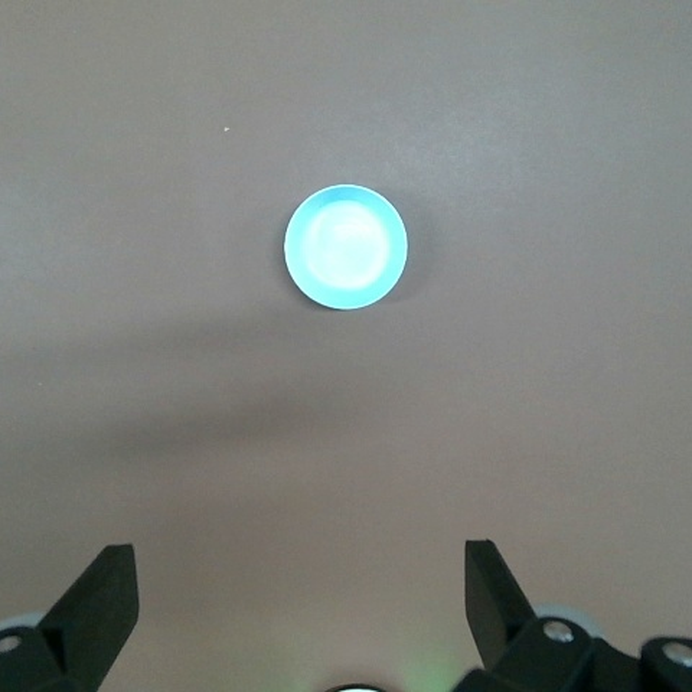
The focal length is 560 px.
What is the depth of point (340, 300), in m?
0.58
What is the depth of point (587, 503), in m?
0.64
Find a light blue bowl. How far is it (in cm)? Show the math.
Location: (345, 245)
Edge pixels: (318, 302), (373, 192)
Size in the image = √((373 − 318)² + (302 − 192)²) = 123 px
Actual size ≈ 12.4 cm
Depth = focal length × actual size / size in the image = 560 × 12.4 / 123 = 56.5 cm
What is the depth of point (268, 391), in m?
0.62
